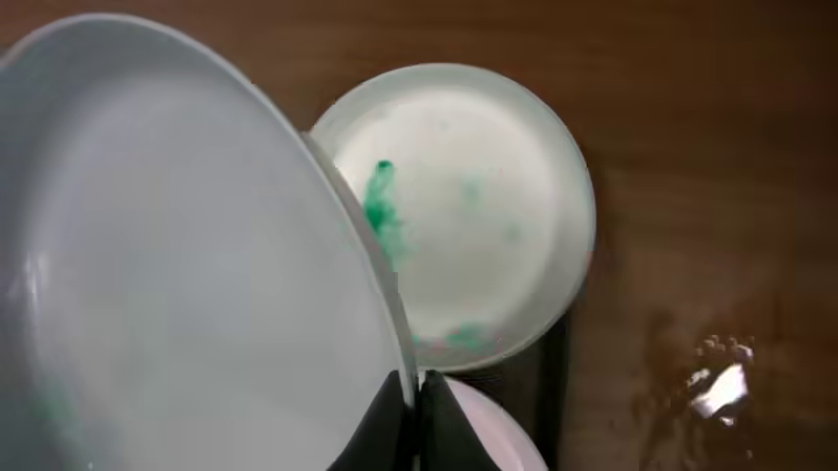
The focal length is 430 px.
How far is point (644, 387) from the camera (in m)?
0.27
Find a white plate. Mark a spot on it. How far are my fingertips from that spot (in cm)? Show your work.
Where the fingertips would meet: pixel (414, 389), depth ~ 9.5 cm
White plate: pixel (452, 149), depth ~ 27.4 cm
Forward = object depth - fingertip depth = 27.4 - 9.5 = 17.9 cm
Right of the fingertips ~ 2.4 cm
Down from the fingertips ~ -8.9 cm
Total distance = sqrt(forward**2 + right**2 + down**2) = sqrt(17.9**2 + 2.4**2 + (-8.9)**2) = 20.1 cm
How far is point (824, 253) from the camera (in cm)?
27.6
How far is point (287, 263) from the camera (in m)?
0.12
